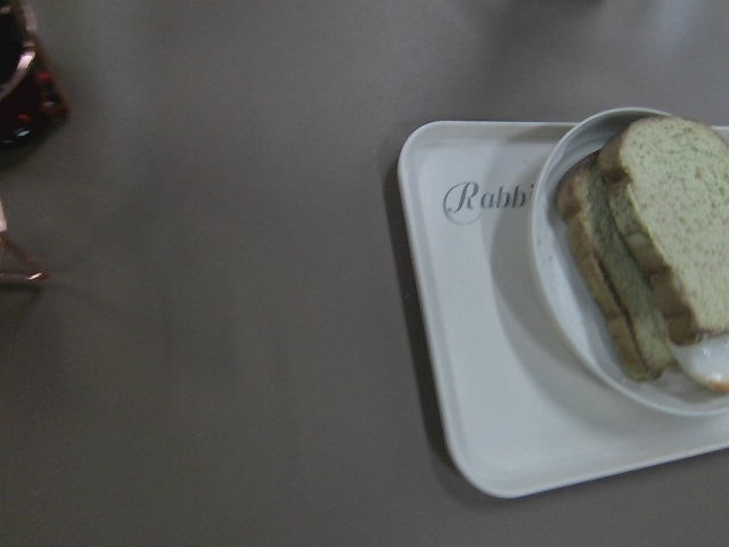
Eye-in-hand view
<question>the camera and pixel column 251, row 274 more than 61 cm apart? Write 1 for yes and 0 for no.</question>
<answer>0</answer>
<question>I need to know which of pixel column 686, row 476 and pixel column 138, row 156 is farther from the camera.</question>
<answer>pixel column 686, row 476</answer>
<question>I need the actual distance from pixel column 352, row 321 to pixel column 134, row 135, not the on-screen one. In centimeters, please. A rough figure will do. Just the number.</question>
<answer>15</answer>
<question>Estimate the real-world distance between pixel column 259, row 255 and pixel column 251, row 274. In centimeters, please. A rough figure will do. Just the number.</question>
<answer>1</answer>
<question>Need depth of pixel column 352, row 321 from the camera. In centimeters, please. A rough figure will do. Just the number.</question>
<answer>29</answer>
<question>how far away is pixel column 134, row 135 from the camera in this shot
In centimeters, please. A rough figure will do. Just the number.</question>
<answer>28</answer>
